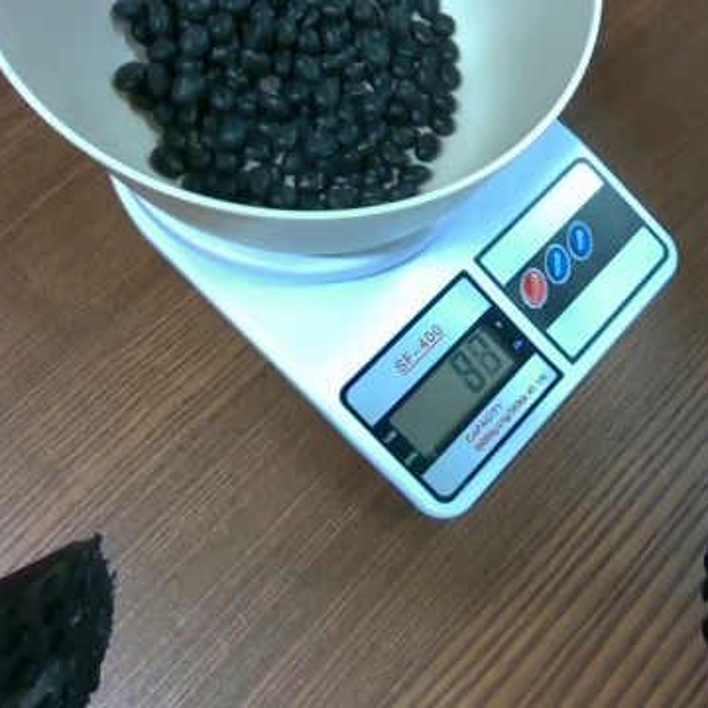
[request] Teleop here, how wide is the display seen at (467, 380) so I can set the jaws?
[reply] 2.1 cm.
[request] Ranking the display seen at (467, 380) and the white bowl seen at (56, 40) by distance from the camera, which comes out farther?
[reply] The display.
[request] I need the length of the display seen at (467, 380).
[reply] 5.0 cm.
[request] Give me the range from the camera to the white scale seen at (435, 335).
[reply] 23.6 cm.
